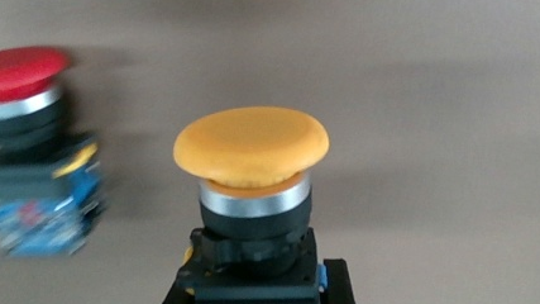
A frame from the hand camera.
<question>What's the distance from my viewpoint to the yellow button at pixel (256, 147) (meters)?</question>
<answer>0.119 m</answer>
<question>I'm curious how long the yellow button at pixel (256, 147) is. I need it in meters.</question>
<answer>0.038 m</answer>
